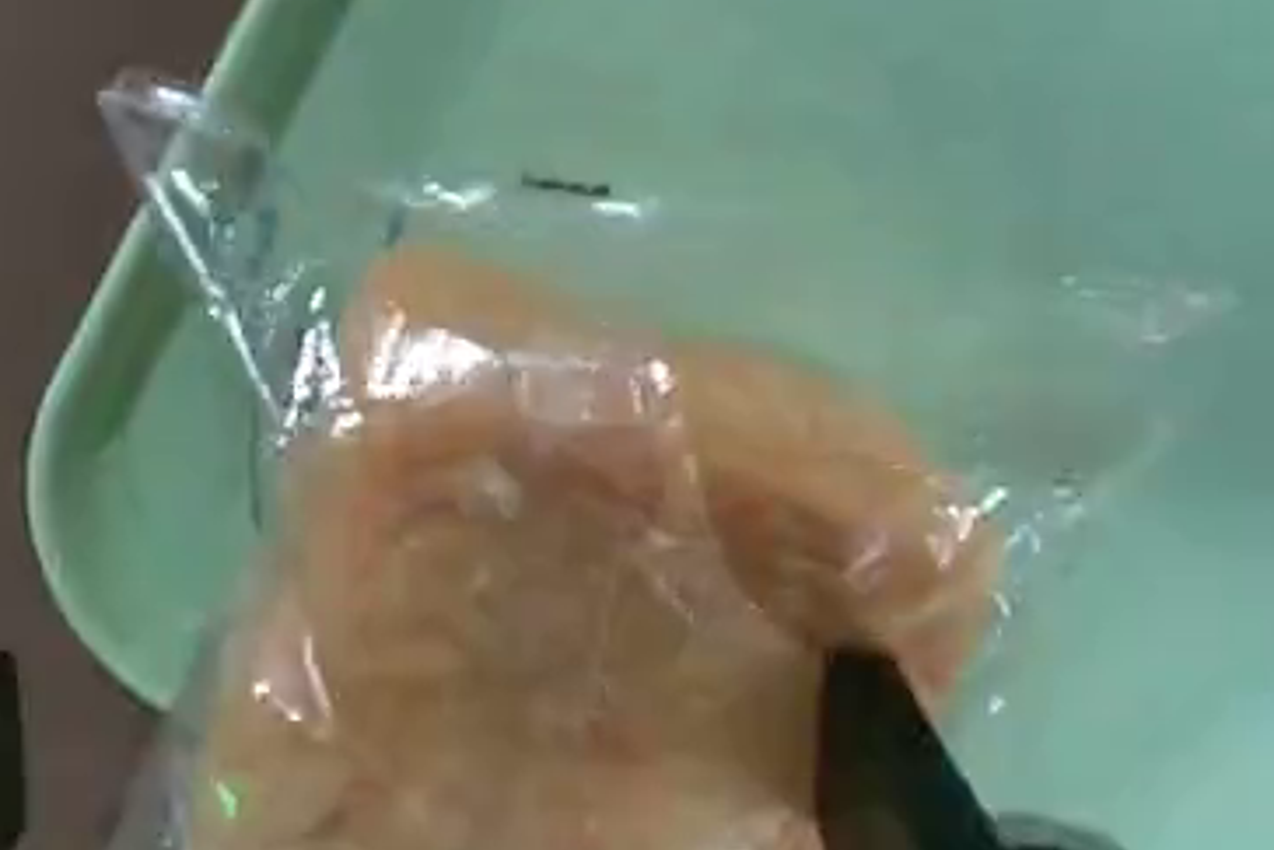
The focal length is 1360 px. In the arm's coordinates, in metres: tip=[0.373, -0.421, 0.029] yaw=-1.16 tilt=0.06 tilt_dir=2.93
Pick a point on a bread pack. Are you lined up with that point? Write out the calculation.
Bread pack: at (565, 690)
Going straight down, the gripper lands at: (427, 676)
Gap right in the image ≈ 0.015 m
Gap up in the image ≈ 0.004 m
Image right, in the arm's axes = (cos(yaw), sin(yaw)) = (cos(-1.16), sin(-1.16)) = (0.399, -0.917)
Image up, in the arm's axes = (-sin(yaw), cos(yaw)) = (0.917, 0.399)
Move = gap right × image right + gap up × image up = 0.015 × (0.399, -0.917) + 0.004 × (0.917, 0.399) = (0.010, -0.012) m
New position = tip + move = (0.373, -0.421) + (0.010, -0.012) = (0.383, -0.433) m
Distance to move = √(0.010² + (-0.012)²) = 0.016 m
Lined up (within 0.02 m)? 0.016 < 0.02, so yes
